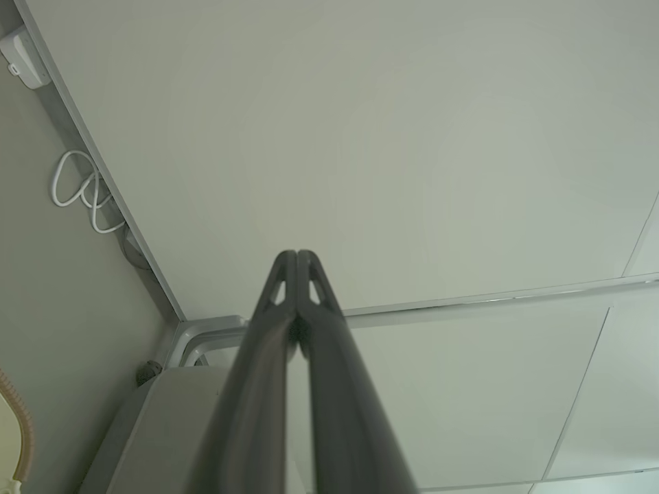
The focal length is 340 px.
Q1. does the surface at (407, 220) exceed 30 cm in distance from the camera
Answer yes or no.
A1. Yes.

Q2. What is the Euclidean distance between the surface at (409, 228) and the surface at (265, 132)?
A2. 38.5 cm or so.

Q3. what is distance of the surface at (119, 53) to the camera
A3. Around 54.9 cm.

